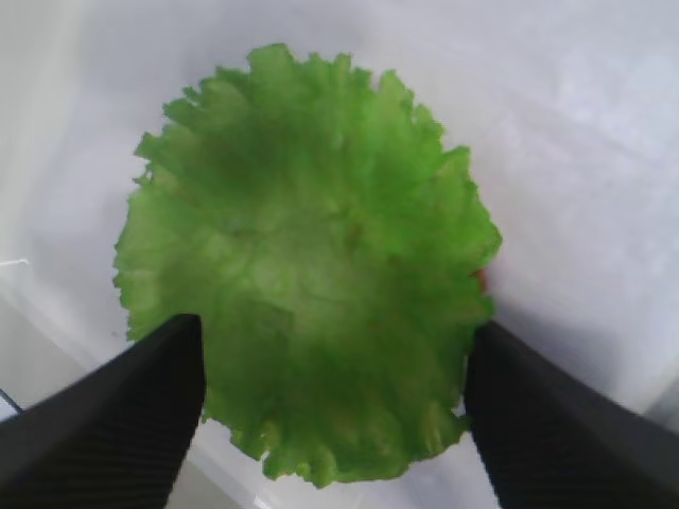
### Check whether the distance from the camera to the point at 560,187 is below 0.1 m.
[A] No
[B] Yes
A

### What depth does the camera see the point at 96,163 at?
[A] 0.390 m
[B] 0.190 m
B

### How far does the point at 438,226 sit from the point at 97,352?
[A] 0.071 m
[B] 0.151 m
B

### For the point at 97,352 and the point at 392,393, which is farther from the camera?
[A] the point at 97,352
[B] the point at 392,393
A

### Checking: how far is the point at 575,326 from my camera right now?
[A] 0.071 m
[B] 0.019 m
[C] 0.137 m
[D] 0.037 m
C

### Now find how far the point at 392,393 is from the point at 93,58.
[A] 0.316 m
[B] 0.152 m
B

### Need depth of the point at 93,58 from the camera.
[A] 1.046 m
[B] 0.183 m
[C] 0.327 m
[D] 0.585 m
B

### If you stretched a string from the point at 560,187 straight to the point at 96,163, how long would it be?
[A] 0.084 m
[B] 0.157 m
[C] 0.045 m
B

